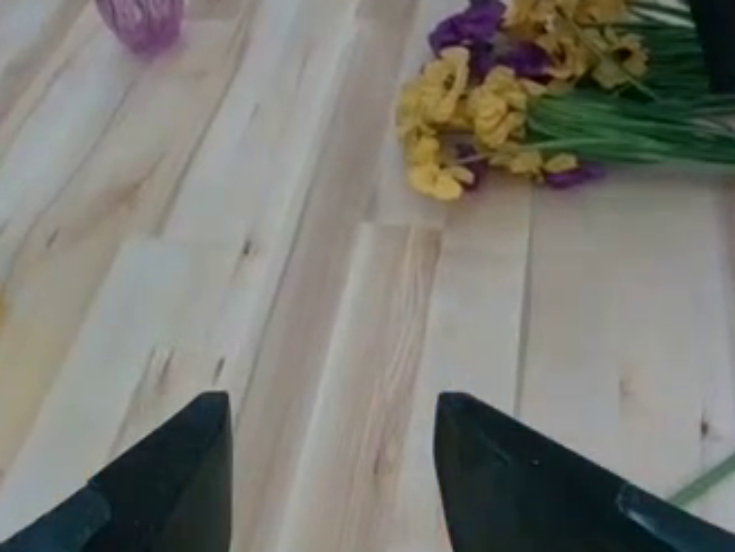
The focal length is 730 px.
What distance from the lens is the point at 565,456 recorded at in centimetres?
8.7

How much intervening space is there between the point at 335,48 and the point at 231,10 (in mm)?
101

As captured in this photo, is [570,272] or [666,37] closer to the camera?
[570,272]

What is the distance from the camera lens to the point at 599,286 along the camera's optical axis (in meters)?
0.37

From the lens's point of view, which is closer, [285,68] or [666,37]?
[666,37]

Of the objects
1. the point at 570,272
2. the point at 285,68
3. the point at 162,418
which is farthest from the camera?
the point at 285,68

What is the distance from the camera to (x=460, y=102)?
1.293 ft

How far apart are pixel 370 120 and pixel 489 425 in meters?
0.39

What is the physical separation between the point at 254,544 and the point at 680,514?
0.25 m

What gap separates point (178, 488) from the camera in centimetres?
7.2

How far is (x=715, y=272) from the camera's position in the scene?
37.7 cm

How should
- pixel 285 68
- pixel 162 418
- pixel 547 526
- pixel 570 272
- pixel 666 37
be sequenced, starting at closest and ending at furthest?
1. pixel 547 526
2. pixel 162 418
3. pixel 570 272
4. pixel 666 37
5. pixel 285 68

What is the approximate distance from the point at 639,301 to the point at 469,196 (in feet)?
0.35

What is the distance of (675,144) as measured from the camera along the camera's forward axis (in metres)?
0.40

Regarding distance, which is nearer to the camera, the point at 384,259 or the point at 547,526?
the point at 547,526

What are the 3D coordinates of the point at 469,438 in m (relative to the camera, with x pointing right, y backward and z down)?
(0.012, -0.092, 0.020)

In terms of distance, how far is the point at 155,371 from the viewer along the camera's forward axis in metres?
0.35

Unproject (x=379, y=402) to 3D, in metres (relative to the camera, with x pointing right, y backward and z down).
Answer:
(0.004, -0.336, 0.058)

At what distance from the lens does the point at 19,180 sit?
444 mm

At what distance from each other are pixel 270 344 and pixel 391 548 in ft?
0.38

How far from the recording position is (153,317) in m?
0.37

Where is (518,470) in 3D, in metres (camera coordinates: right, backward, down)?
(0.016, -0.081, 0.021)

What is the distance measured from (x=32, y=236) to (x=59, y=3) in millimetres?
267
